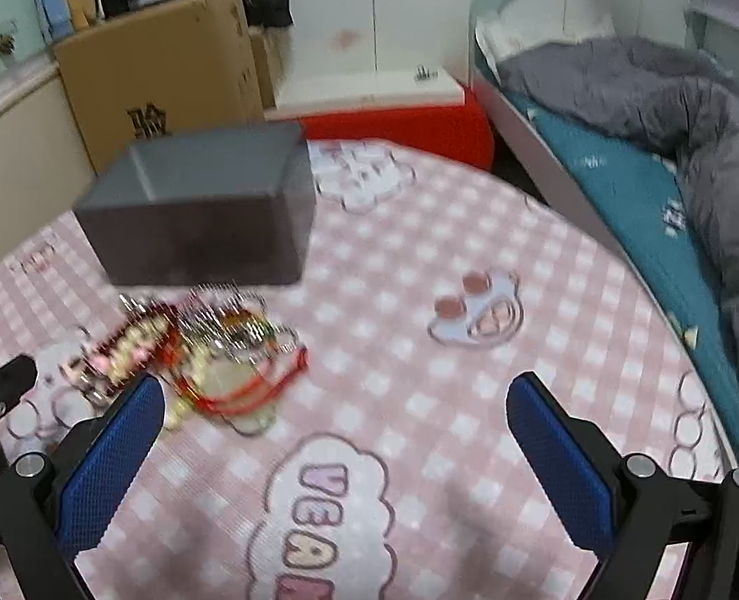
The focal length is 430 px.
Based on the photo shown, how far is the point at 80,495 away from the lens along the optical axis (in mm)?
62

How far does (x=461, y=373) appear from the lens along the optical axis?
21.0 cm

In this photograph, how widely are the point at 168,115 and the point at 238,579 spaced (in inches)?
39.55

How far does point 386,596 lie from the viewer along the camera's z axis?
0.138 metres

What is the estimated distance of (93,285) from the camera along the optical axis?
0.266 metres

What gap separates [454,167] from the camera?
0.336 meters

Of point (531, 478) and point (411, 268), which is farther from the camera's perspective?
point (411, 268)

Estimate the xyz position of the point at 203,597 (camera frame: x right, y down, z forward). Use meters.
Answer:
(-0.064, 0.126, 0.136)

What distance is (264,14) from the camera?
1.085 meters

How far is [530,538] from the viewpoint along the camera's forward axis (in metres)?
0.150

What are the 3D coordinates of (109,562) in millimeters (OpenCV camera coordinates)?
(-113, 124, 141)

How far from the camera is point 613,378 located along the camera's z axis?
0.199 m

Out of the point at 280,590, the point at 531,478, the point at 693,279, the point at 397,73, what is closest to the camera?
the point at 280,590

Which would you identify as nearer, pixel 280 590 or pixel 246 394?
pixel 280 590

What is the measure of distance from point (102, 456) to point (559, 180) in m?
1.061

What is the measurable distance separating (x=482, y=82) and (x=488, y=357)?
1469 mm

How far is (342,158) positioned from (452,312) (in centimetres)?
18.7
